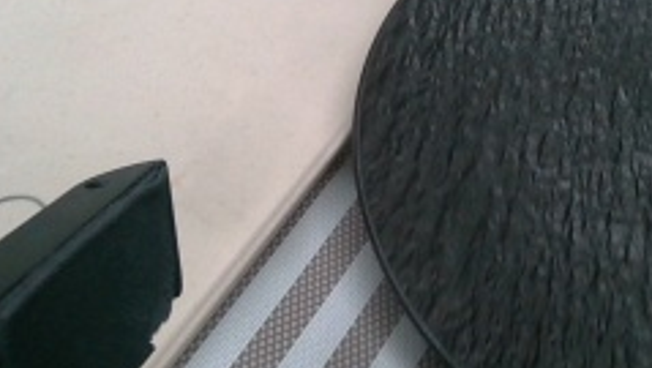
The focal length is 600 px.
The depth of the tray seen at (39, 20) is 244 mm.
The surface at (102, 4) sits 245 mm from the camera.
Measured from the camera, the closer of the surface at (69, 94) and the surface at (639, 77) is the surface at (639, 77).
Out of the surface at (42, 1) and the surface at (604, 6), closest to the camera is the surface at (604, 6).
Looking through the camera, the surface at (252, 143) is about 213 mm away.
The estimated depth of the surface at (227, 9) from the camera is 237 mm.
